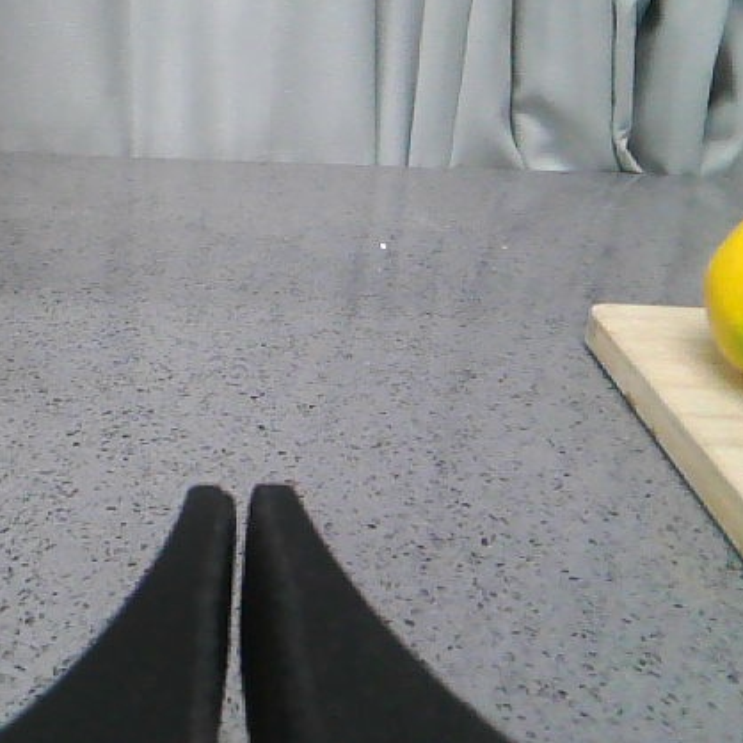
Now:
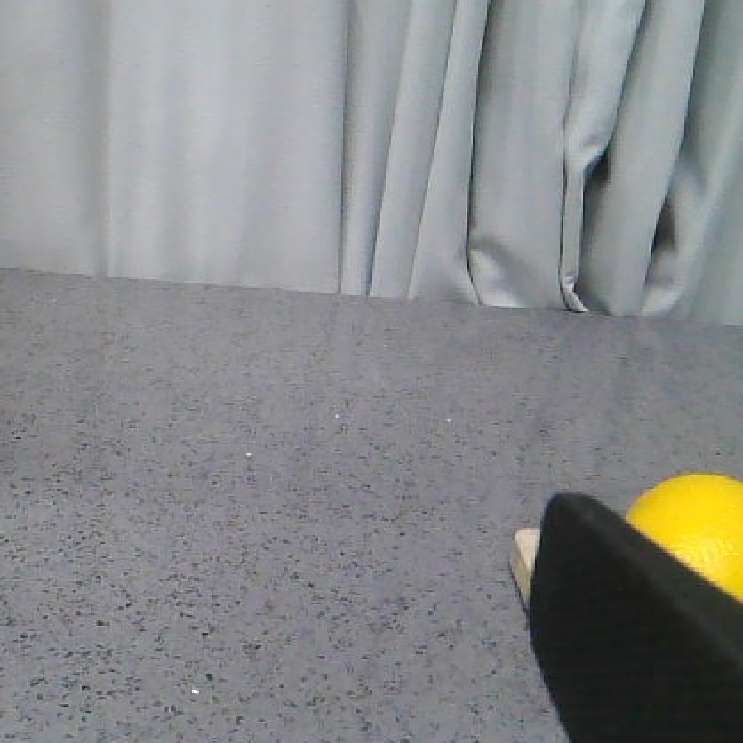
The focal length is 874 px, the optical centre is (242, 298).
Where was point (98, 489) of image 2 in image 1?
[132, 298]
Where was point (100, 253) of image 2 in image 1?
[124, 135]
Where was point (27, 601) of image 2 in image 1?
[60, 375]
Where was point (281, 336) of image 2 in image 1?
[318, 194]
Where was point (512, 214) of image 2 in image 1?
[558, 65]
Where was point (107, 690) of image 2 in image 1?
[150, 438]
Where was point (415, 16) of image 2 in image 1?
out of view
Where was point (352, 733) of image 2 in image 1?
[425, 468]
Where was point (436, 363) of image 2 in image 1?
[485, 209]
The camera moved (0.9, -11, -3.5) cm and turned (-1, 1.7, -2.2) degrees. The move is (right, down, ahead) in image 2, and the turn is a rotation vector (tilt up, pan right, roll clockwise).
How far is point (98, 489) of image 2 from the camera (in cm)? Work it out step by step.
Same point in image 1: (132, 298)
Lens distortion: small
With the camera's turn undone = (132, 298) rotated by (1, -1.7, 2.2) degrees = (106, 278)
Disparity in y = 278 − 489 = -211 px
Pixels from centre = 278 − 298 = -20 px
Depth = (focal length × move down − pixels from centre × move ahead) ÷ disparity = (874 × (-11) − (-20) × (-3.5)) ÷ (-211) = (-9614 − 70) ÷ (-211) = -9684 ÷ (-211) = 45.9 cm
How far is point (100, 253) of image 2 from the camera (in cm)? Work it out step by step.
Same point in image 1: (124, 135)
Lens distortion: small
With the camera's turn undone = (124, 135) rotated by (1, -1.7, 2.2) degrees = (104, 113)
Disparity in y = 113 − 253 = -140 px
Pixels from centre = 113 − 298 = -185 px
Depth = (focal length × move down − pixels from centre × move ahead) ÷ disparity = (874 × (-11) − (-185) × (-3.5)) ÷ (-140) = (-9614 − 647.5) ÷ (-140) = -10261.5 ÷ (-140) = 73.3 cm
